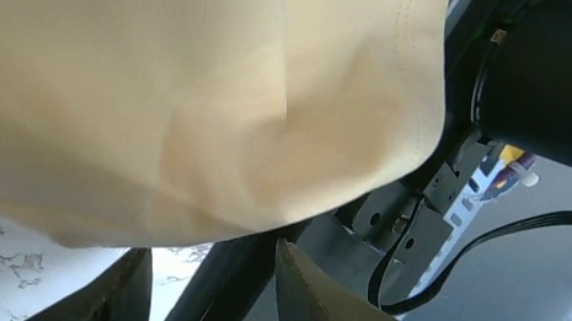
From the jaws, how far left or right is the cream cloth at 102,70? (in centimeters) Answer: left 2.8
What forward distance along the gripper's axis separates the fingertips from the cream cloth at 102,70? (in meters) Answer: 0.022
